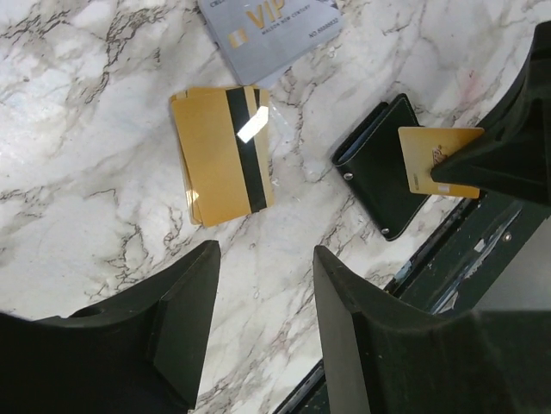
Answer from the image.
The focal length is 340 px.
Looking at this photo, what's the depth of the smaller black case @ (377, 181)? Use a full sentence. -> The range from the camera to the smaller black case @ (377, 181) is 10.8 in.
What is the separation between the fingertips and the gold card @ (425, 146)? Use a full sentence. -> The distance from the fingertips to the gold card @ (425, 146) is 6.4 in.
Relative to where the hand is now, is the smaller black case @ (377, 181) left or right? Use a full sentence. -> With respect to the fingers, the smaller black case @ (377, 181) is located on the right.
